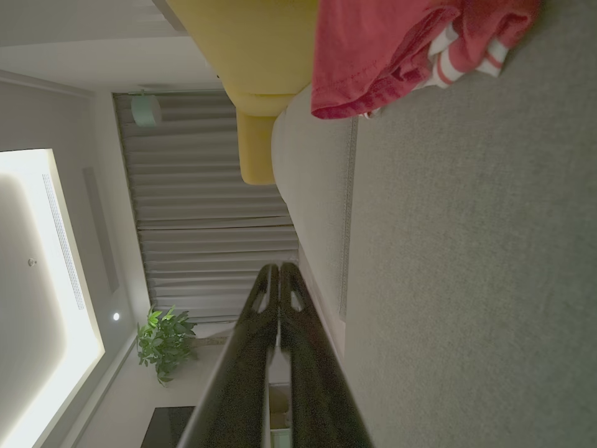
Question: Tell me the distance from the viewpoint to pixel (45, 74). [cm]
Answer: 216.5 centimeters from the camera.

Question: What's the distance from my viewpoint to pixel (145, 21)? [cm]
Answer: Depth: 152.2 centimeters.

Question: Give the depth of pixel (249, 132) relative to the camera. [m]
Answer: Pixel (249, 132) sits about 2.709 meters away.

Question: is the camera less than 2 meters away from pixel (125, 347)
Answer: No

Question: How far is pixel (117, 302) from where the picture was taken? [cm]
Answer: I'd estimate 361.4 centimeters.

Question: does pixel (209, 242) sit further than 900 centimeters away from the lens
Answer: No

